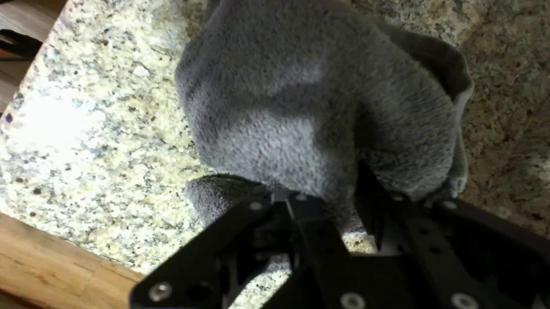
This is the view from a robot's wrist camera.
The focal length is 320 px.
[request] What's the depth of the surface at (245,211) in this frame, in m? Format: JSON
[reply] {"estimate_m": 0.116}
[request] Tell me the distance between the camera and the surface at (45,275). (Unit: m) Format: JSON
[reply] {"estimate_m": 1.146}
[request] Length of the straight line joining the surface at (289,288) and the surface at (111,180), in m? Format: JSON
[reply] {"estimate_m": 0.271}
